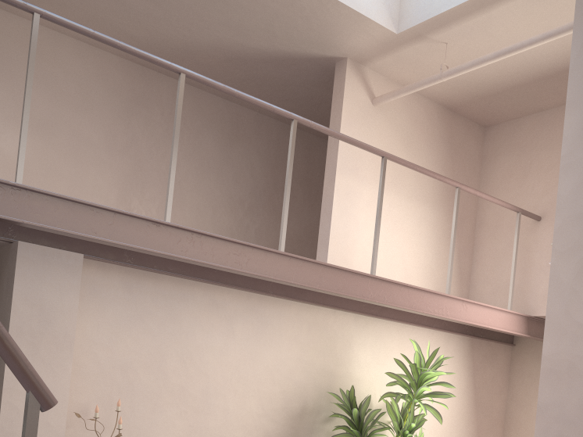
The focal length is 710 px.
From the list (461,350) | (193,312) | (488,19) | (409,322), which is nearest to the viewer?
(193,312)

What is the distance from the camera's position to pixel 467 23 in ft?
19.4

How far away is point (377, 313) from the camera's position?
642cm

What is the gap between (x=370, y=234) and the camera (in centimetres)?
664

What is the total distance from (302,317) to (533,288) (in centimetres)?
238

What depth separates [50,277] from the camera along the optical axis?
15.2ft

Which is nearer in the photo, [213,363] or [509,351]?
[213,363]

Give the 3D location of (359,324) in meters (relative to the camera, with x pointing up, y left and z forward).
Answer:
(-0.92, -0.61, 6.30)

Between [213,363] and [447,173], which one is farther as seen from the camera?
[447,173]

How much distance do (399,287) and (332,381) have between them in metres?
1.07

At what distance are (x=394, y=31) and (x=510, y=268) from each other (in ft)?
8.16

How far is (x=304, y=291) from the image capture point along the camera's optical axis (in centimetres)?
597

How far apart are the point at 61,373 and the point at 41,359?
0.49 ft

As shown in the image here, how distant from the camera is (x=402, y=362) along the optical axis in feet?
19.4

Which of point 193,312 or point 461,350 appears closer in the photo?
point 193,312

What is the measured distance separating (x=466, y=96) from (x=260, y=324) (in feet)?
10.2

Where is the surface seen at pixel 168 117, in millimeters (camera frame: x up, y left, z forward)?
(949, 1203, 7570)

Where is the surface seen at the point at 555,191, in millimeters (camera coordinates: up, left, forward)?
(260, -2511, 6830)

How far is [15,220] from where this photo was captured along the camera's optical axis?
4020 mm

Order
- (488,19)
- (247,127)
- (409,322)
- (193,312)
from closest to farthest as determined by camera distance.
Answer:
(193,312)
(488,19)
(409,322)
(247,127)

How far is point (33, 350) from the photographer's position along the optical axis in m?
4.48

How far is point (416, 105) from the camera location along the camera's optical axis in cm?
720

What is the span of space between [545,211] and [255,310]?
3083 millimetres
